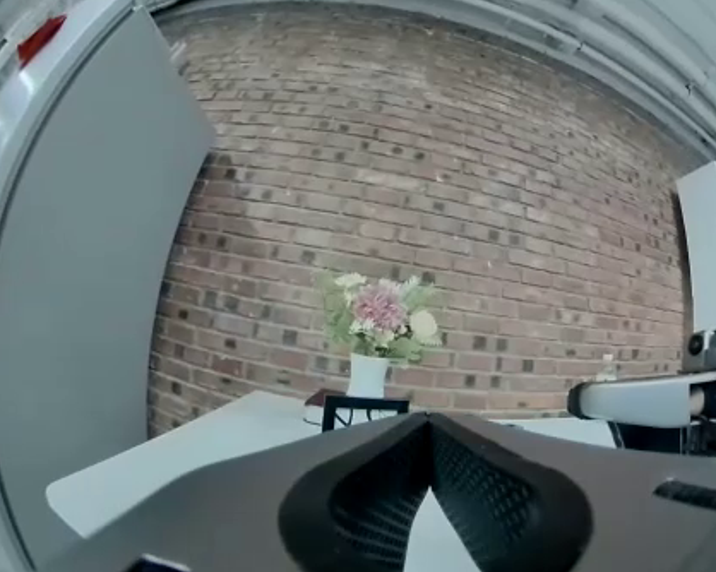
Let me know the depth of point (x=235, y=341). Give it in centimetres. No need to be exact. It's roughly 78 cm from the lens.
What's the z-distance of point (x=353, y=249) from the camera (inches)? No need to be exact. 31 in or so.
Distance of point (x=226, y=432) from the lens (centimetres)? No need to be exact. Approximately 47 cm.
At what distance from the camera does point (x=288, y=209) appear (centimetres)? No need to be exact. Depth: 82 cm.
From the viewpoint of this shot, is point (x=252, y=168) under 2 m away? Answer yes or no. Yes
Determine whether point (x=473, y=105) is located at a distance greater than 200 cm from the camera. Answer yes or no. No
